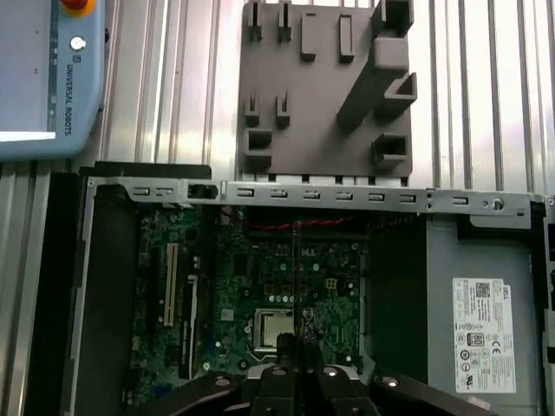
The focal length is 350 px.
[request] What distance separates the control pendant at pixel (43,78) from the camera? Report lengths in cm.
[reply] 37.1 centimeters
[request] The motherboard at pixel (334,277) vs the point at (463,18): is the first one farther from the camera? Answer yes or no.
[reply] No
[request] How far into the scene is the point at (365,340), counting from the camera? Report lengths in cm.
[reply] 38.5 centimeters
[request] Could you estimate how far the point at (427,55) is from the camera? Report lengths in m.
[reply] 0.432 meters
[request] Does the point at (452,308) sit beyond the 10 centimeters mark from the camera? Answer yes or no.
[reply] Yes
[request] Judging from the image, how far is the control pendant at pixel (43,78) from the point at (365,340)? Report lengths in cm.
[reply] 45.8 centimeters
